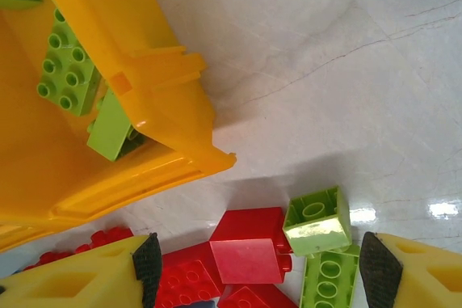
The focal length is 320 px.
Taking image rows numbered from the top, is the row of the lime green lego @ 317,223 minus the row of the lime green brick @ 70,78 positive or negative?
Positive.

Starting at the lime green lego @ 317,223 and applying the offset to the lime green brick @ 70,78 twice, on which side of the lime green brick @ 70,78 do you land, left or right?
Left.

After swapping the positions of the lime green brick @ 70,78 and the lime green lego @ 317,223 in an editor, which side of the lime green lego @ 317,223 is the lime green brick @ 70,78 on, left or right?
Right.

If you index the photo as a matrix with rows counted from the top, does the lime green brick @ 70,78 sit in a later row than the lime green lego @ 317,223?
No.

